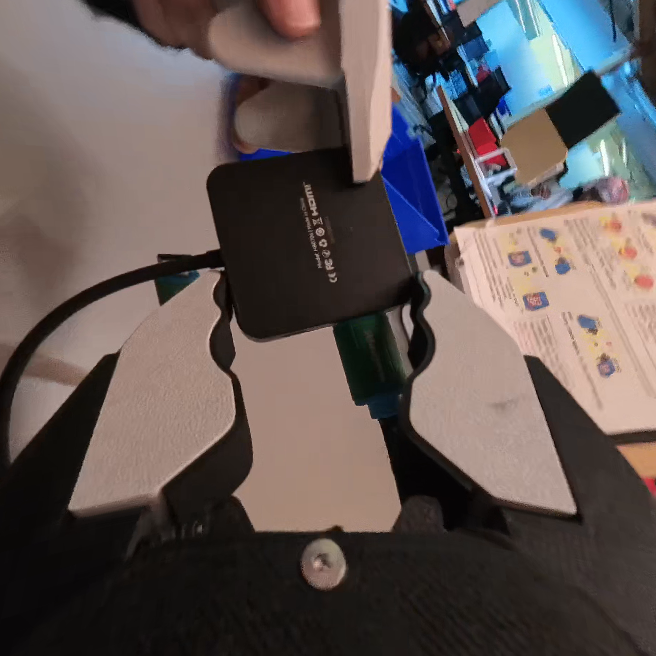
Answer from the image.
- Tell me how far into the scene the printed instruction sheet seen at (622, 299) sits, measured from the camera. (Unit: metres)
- About 0.460 metres from the camera.
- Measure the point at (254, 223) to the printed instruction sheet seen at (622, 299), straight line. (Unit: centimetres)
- About 50.2 centimetres, straight-line.
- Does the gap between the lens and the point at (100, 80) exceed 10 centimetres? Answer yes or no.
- yes
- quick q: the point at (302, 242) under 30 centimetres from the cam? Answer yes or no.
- yes
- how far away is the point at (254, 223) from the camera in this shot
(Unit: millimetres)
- Its depth is about 124 millimetres.
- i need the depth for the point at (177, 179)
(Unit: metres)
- About 0.303 metres from the camera.
